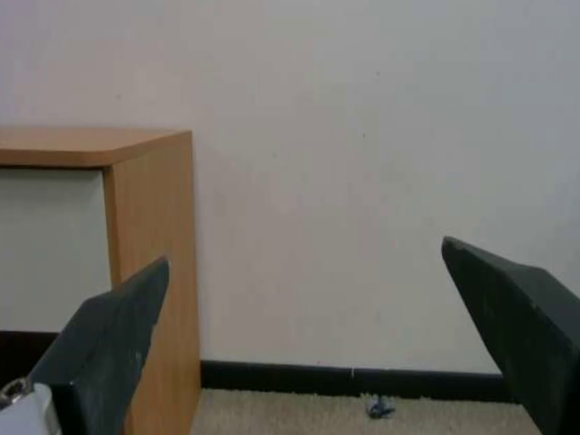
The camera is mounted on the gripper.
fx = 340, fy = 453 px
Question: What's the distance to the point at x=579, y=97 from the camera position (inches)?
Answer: 26.9

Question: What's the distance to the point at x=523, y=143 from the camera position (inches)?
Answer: 27.6

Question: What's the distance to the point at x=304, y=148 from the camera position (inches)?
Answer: 27.5

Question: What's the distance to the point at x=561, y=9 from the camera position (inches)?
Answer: 25.6

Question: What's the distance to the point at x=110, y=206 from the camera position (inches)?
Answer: 15.1

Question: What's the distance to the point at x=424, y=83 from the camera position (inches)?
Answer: 26.6

